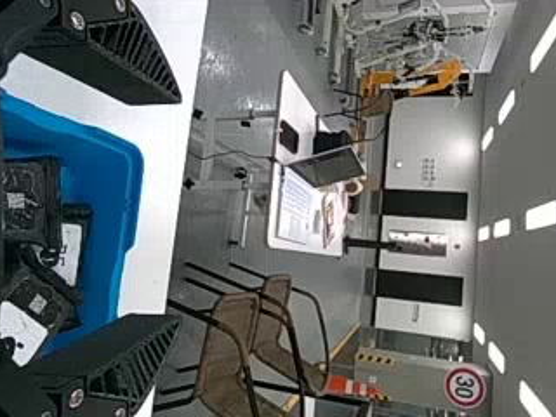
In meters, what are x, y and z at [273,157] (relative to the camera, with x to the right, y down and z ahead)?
(-0.010, -0.162, 1.196)

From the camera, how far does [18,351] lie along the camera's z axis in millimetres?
365

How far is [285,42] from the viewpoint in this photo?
3.103 meters

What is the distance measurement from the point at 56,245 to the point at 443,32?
167.99 inches

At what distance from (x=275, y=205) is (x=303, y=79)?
8.763ft

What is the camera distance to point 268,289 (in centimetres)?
192.3

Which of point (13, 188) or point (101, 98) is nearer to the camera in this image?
point (13, 188)

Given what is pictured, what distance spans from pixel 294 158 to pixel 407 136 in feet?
22.937

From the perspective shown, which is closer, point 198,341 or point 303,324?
point 198,341

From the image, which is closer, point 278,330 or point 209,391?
point 209,391

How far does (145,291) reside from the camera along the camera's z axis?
0.597 m

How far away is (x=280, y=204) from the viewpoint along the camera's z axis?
1246 millimetres

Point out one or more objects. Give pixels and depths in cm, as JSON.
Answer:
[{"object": "pouch", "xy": [30, 205], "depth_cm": 37.7}]

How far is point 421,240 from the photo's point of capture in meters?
7.635

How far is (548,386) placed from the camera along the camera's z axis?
384.4cm

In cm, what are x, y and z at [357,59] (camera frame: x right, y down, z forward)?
(115.3, -215.6, 535.1)

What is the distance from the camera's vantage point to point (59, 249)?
1.350 ft

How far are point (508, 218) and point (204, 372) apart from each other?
588.0 cm
